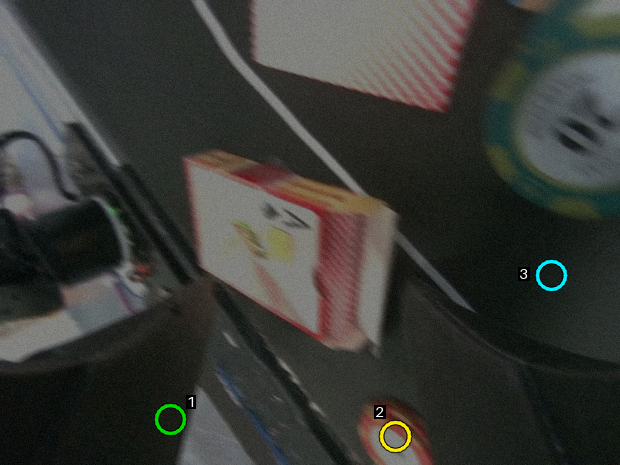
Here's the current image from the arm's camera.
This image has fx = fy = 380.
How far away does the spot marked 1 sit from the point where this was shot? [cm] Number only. 10.4
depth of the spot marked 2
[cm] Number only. 17.6
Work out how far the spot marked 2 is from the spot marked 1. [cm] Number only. 11.5
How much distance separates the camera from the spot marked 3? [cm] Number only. 11.4
